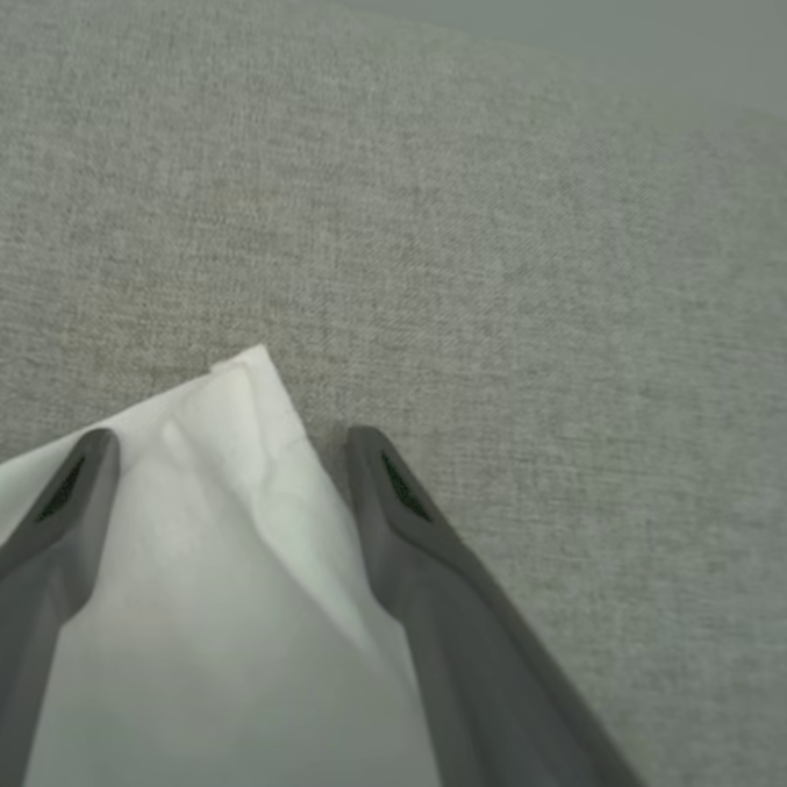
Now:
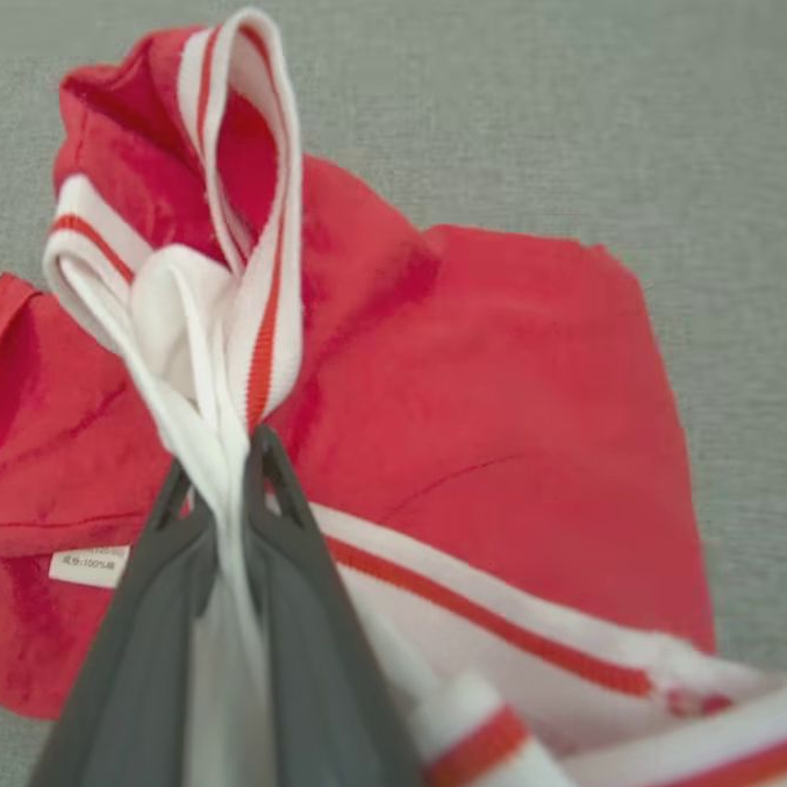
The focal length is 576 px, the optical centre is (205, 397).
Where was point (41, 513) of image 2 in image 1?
out of view
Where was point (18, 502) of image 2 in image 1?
out of view
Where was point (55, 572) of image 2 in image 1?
out of view
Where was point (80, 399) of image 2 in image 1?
out of view
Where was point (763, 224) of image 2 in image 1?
out of view
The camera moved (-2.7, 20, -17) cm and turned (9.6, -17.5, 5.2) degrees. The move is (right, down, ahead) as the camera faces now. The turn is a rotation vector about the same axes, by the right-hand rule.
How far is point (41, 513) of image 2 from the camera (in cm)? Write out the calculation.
Same point in image 1: out of view, so can't triangulate
Depth by eye ≈ 18.3 cm
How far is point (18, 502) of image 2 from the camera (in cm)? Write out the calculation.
Same point in image 1: out of view, so can't triangulate
Depth by eye ≈ 18.5 cm
